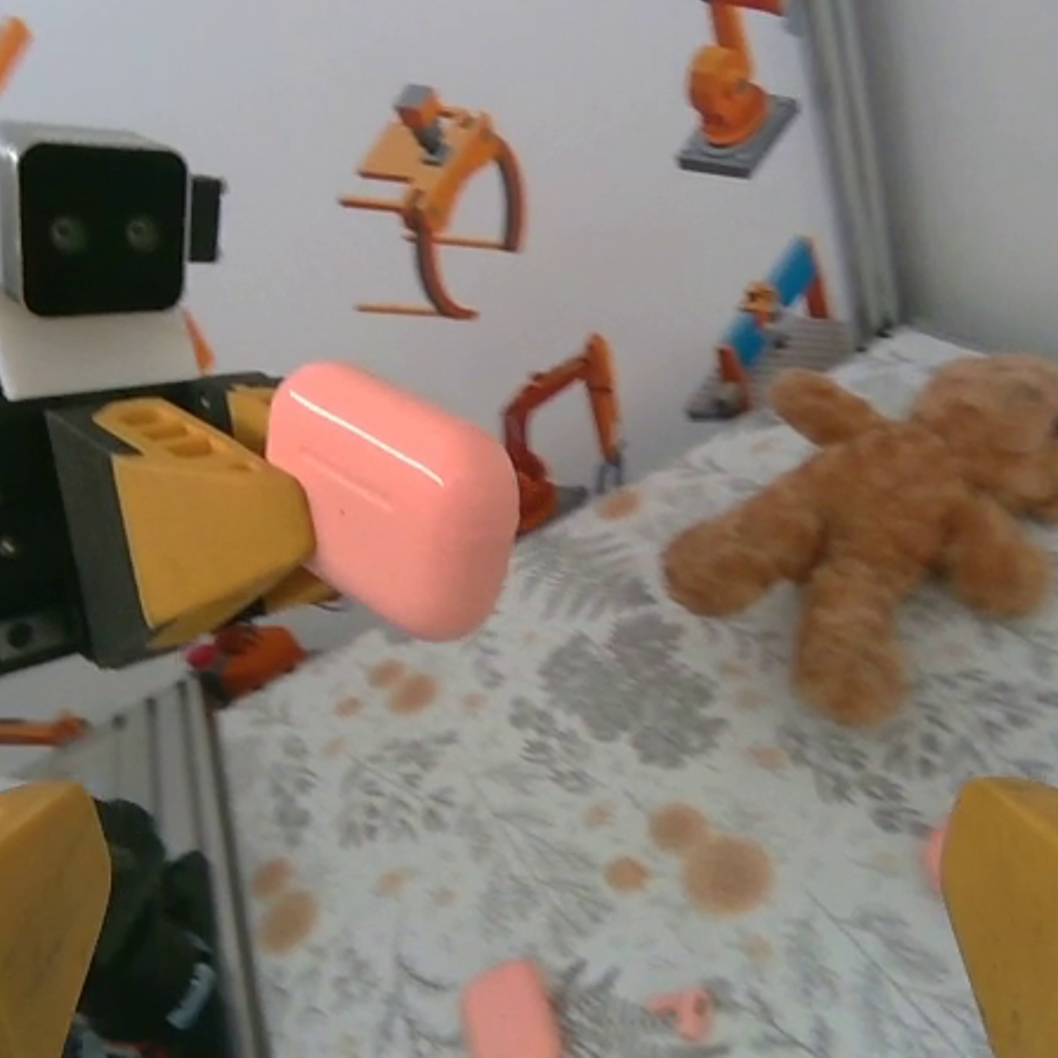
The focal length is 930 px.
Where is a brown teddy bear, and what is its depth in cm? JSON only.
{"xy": [896, 504], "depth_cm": 57.5}
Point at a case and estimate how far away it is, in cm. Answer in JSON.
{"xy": [400, 504], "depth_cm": 16.5}
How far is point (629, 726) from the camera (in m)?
0.595
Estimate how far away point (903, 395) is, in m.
0.786
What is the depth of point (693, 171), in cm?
81.5
